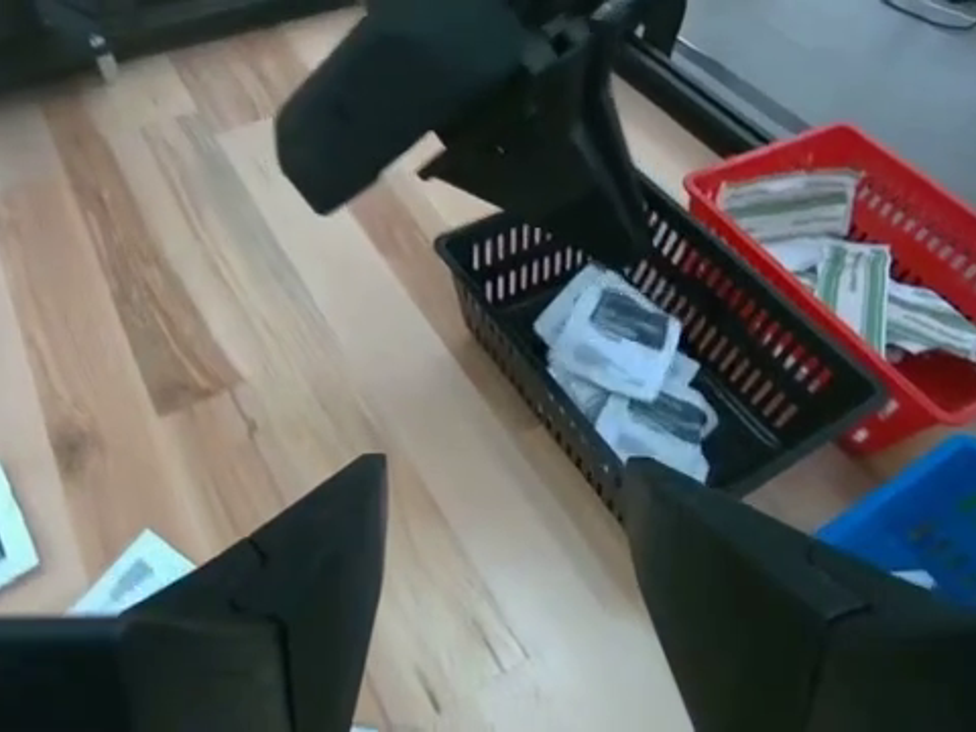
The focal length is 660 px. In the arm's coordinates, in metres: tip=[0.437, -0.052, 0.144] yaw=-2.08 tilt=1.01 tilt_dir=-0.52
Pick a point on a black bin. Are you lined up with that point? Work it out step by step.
Black bin: pixel (789, 389)
Where the gripper would land, going straight down: (471, 686)
Gap right in the picture ≈ 0.135 m
Gap up in the picture ≈ 0.110 m
Picture right, in the arm's axes = (cos(yaw), sin(yaw)) = (cos(-2.08), sin(-2.08)) = (-0.487, -0.873)
Picture up, in the arm's axes = (-sin(yaw), cos(yaw)) = (0.873, -0.487)
Move = gap right × picture right + gap up × picture up = 0.135 × (-0.487, -0.873) + 0.110 × (0.873, -0.487) = (0.030, -0.171) m
Target = tip + move = (0.437, -0.052) + (0.030, -0.171) = (0.467, -0.223) m
Distance to move = √(0.030² + (-0.171)²) = 0.174 m
Lined up (within 0.02 m)? 0.174 ≥ 0.02, so no
